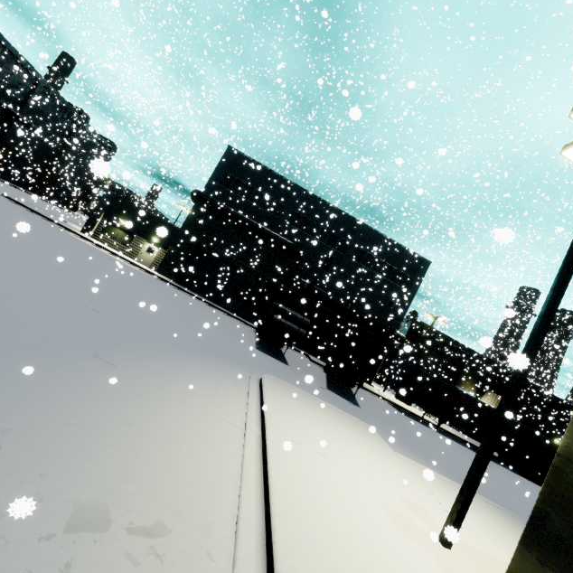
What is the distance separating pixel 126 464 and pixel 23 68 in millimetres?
58270

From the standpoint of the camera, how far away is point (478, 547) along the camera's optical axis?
252 inches

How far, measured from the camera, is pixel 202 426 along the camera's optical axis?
231 inches

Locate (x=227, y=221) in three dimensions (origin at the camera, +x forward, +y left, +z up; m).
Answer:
(29.75, 6.08, 6.65)

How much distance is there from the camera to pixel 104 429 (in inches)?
170

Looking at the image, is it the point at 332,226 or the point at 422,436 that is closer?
the point at 422,436

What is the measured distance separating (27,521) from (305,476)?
4158 millimetres

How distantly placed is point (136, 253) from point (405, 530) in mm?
29927

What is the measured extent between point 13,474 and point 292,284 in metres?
26.7

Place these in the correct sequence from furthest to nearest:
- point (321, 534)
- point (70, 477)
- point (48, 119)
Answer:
point (48, 119)
point (321, 534)
point (70, 477)

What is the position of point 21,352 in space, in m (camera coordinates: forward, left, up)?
(5.08, 4.64, -1.16)

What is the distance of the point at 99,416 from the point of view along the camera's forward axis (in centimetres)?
456

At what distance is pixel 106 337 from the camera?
7638 mm

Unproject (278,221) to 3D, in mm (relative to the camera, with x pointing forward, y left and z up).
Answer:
(30090, 793, 6734)

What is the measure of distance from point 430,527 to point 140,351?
316 inches

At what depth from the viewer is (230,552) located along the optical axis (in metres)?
3.43

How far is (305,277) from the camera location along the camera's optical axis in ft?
99.7

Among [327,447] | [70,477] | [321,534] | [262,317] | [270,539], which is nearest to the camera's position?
[70,477]

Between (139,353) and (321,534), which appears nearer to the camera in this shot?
(321,534)

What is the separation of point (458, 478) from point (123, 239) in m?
31.5

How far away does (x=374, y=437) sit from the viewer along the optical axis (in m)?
10.8

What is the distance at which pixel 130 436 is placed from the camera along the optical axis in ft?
14.6

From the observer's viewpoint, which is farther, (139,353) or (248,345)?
(248,345)
